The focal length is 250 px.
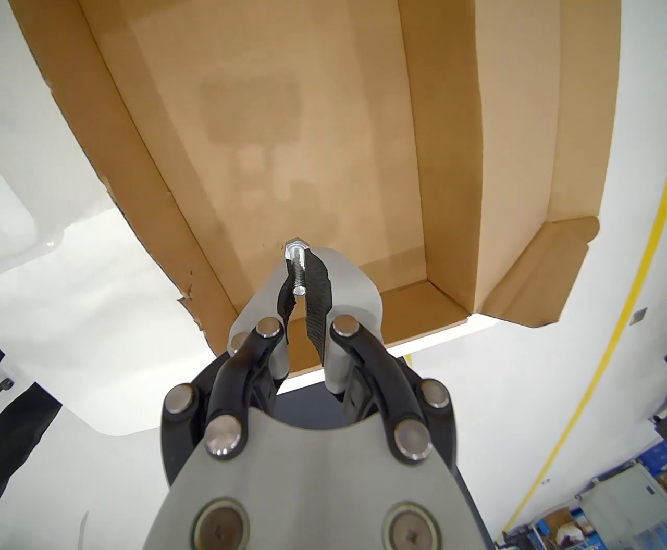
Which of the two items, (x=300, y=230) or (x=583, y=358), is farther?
(x=583, y=358)

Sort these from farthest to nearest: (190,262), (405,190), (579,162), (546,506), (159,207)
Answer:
(546,506), (579,162), (405,190), (190,262), (159,207)

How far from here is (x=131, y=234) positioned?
0.215 meters

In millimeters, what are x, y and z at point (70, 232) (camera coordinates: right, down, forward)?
(-217, -28, 209)

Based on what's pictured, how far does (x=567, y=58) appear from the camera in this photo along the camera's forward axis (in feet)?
0.724

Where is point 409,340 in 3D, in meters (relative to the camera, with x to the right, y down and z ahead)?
(0.076, 0.067, 0.219)

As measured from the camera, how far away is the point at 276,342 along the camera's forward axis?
0.086 meters

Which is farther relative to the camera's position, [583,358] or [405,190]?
[583,358]

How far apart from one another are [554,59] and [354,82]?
0.665ft

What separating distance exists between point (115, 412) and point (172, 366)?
126mm

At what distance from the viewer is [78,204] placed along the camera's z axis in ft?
0.652

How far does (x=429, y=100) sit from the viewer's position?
0.171 meters

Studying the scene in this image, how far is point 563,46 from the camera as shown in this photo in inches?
8.48

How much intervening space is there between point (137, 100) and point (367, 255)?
217 millimetres

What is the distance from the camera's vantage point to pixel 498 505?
3008 mm

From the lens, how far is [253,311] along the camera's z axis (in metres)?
0.099

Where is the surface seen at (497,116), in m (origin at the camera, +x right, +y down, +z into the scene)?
(0.112, -0.094, 0.153)

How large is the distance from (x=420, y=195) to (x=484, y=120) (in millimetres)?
85

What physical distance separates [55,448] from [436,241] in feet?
8.071

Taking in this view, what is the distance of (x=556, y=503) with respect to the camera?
3.392 meters

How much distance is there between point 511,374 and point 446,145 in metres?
2.017

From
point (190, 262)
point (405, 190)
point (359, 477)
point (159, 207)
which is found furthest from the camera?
point (405, 190)

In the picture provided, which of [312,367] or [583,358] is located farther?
[583,358]
